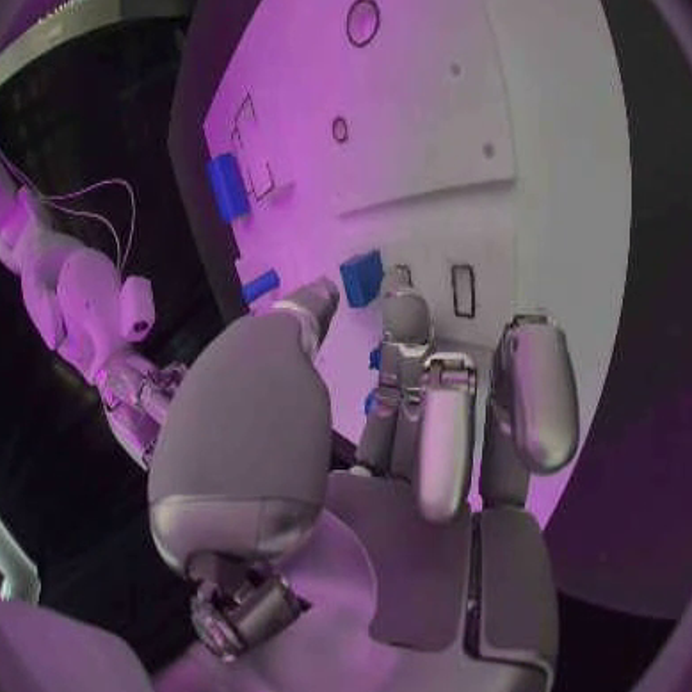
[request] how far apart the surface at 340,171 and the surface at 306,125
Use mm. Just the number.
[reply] 40
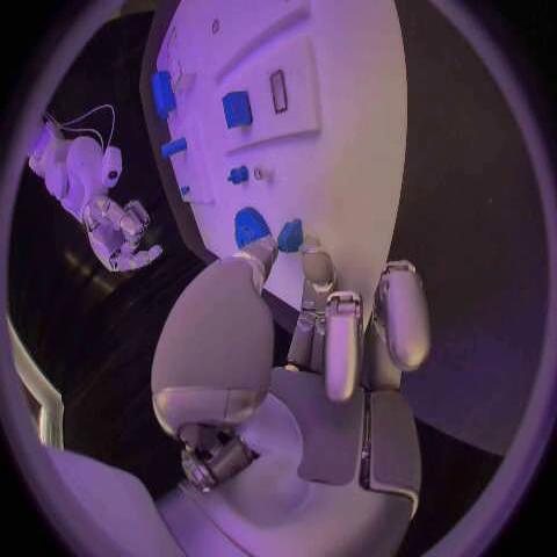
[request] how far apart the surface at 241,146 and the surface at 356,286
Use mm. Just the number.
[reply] 149
